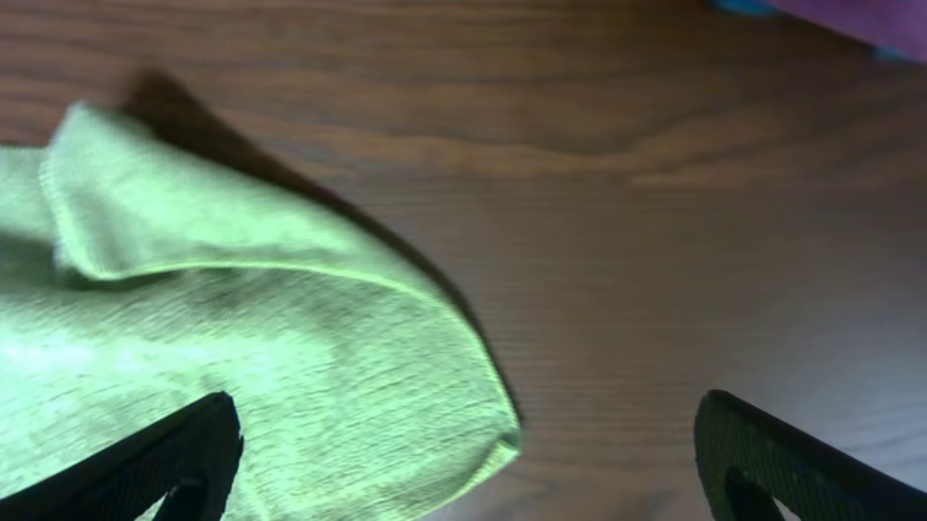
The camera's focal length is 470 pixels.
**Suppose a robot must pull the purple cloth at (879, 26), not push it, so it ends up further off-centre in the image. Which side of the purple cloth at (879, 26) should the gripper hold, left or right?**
right

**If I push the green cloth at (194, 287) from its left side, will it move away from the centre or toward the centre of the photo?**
toward the centre

